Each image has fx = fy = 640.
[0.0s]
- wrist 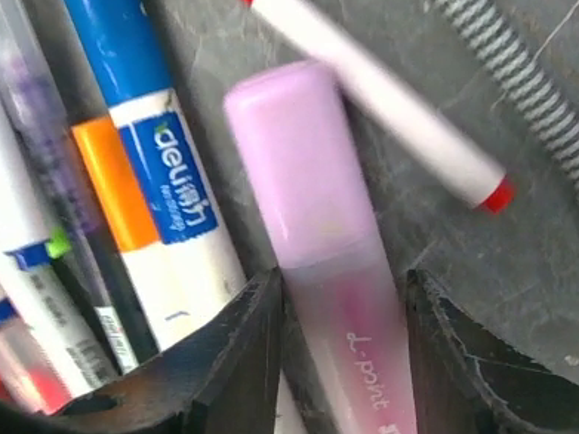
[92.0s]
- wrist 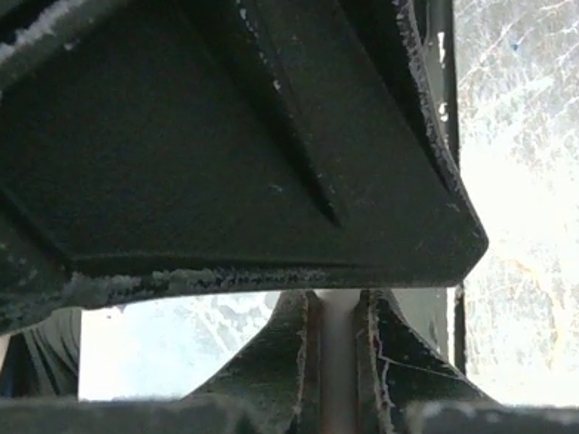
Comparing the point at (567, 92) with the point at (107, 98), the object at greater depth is the point at (567, 92).
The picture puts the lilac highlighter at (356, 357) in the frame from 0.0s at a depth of 145 millimeters.
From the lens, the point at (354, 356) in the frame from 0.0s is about 145 millimeters away.
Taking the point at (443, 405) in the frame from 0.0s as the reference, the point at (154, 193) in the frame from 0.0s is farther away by 54 millimeters.
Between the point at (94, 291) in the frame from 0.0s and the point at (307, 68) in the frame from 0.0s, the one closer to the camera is the point at (307, 68) in the frame from 0.0s.
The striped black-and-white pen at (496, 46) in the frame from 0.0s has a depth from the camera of 140 millimeters.
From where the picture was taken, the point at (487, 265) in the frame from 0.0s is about 153 millimeters away.
